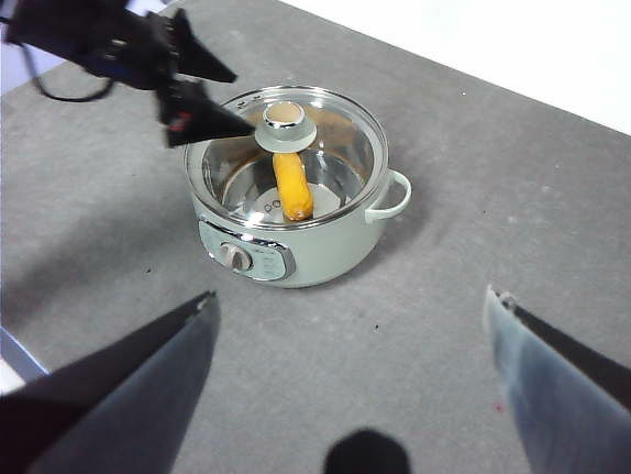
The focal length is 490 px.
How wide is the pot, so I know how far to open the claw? The width across the pot works out to 242 millimeters.
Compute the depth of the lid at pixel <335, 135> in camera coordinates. In camera coordinates, the lid at pixel <335, 135> has a depth of 654 millimeters.
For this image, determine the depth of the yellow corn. In this image, the depth of the yellow corn is roughly 597 millimeters.
